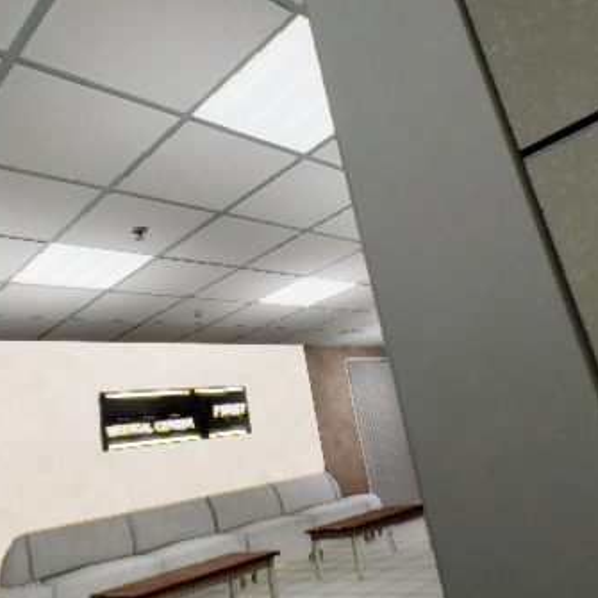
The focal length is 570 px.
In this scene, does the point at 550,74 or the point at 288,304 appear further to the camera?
the point at 288,304

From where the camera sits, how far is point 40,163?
3532 mm

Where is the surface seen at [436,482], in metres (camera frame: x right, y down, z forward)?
(0.20, 0.26, 0.86)

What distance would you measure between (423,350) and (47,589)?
628 cm

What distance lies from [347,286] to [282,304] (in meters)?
0.92

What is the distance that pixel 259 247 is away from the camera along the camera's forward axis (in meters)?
5.59

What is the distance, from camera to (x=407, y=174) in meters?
0.92

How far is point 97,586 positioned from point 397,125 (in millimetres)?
6537

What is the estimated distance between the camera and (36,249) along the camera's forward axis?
186 inches

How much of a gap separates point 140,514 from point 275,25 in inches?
256

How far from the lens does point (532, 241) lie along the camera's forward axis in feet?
2.53

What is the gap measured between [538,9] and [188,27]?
2224 mm

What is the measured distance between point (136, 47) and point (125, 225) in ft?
6.87

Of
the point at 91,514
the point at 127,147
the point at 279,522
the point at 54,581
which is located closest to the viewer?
the point at 127,147

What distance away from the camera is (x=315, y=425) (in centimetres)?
1033

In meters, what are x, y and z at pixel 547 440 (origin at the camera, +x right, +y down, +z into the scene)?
(0.32, 0.17, 0.75)

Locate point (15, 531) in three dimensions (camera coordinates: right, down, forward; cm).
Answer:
(-315, 253, 663)

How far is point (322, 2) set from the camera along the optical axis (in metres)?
1.09

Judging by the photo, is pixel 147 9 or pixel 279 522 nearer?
pixel 147 9

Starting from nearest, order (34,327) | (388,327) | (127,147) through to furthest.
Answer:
(388,327) < (127,147) < (34,327)

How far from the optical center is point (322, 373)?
1087 cm

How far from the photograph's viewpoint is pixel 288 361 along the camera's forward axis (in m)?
10.4
